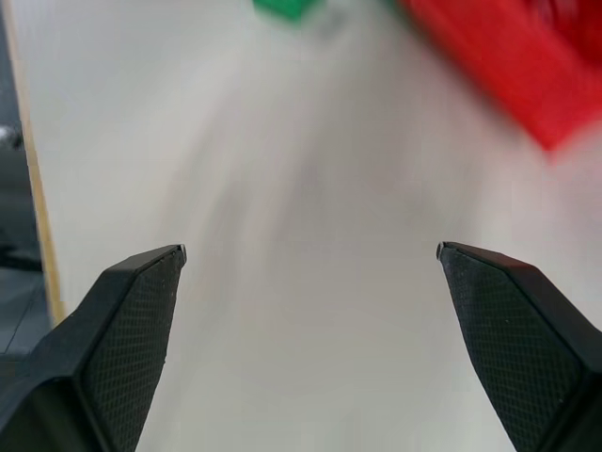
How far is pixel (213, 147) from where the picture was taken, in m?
The depth is 0.196 meters.

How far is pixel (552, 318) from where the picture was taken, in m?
The depth is 0.063 meters.

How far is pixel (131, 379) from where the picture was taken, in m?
The depth is 0.068 meters.

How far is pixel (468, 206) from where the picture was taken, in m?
The depth is 0.168 meters.

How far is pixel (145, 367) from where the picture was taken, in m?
The depth is 0.074 meters.

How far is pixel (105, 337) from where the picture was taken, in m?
The depth is 0.061 meters.

